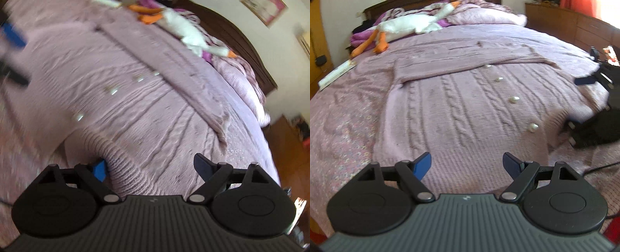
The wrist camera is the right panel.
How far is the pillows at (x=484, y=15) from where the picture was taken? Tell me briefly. Along the camera's viewing axis, the pillows at (x=484, y=15) is 110.7 centimeters out.
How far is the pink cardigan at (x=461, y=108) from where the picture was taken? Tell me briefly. Along the camera's viewing axis, the pink cardigan at (x=461, y=108) is 22.2 centimeters out.
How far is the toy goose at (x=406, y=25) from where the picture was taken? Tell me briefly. Along the camera's viewing axis, the toy goose at (x=406, y=25) is 90.7 centimeters out.
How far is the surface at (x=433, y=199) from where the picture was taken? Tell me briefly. Along the camera's viewing axis, the surface at (x=433, y=199) is 5.8 centimeters out.
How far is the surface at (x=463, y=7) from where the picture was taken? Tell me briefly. Along the camera's viewing axis, the surface at (x=463, y=7) is 108.0 centimeters out.
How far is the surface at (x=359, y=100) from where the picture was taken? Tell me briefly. Along the camera's viewing axis, the surface at (x=359, y=100) is 28.1 centimeters out.
